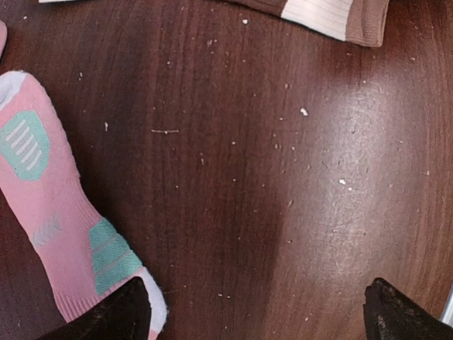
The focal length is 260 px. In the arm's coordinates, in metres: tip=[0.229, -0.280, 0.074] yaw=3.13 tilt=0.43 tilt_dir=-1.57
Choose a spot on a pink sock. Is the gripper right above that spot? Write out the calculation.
Pink sock: pixel (88, 260)
Spot straight below the gripper: (258, 246)
Offset right in the picture ≈ -0.117 m
Offset up in the picture ≈ -0.014 m
Picture right, in the arm's axes = (cos(yaw), sin(yaw)) = (cos(3.13), sin(3.13)) = (-1.000, 0.012)
Picture up, in the arm's axes = (-sin(yaw), cos(yaw)) = (-0.012, -1.000)
Move = offset right · picture right + offset up · picture up = -0.117 · (-1.000, 0.012) + (-0.014) · (-0.012, -1.000) = (0.117, 0.013) m
Goal = tip + move = (0.229, -0.280) + (0.117, 0.013) = (0.346, -0.267) m
Length of the move = √(0.117² + 0.013²) = 0.118 m
Lined up (within 0.02 m)? 0.118 ≥ 0.02, so no
